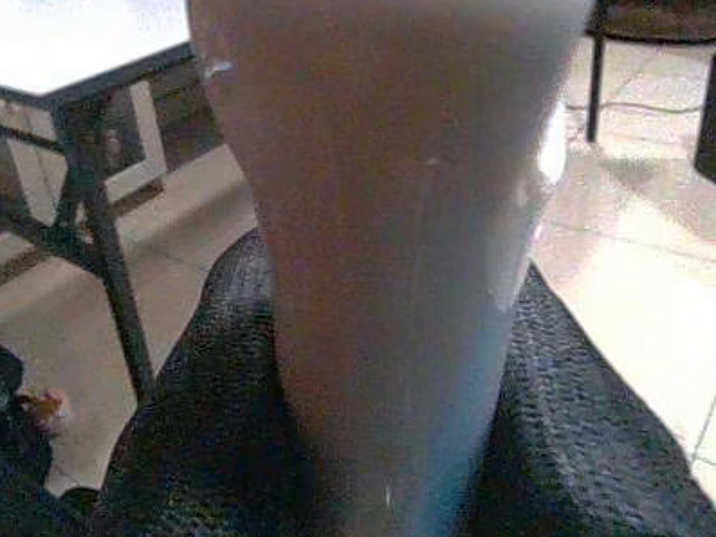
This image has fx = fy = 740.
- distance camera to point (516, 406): 2.7 inches
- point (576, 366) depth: 2.7 inches
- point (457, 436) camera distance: 2.5 inches
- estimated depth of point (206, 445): 2.4 inches
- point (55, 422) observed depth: 44.9 inches
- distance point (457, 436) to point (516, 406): 0.3 inches
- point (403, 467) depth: 2.5 inches
